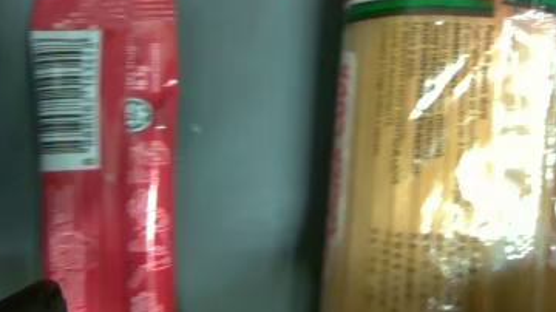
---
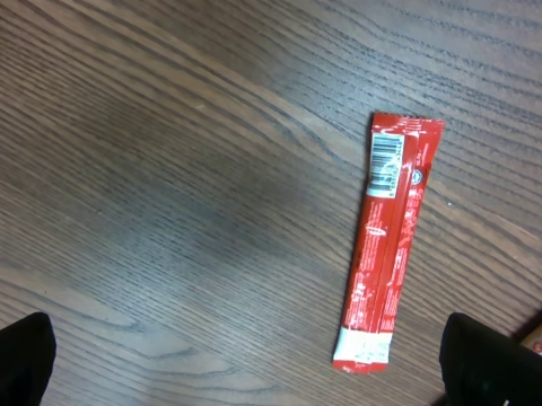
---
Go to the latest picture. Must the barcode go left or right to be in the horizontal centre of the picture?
Left
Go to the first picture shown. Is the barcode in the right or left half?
Left
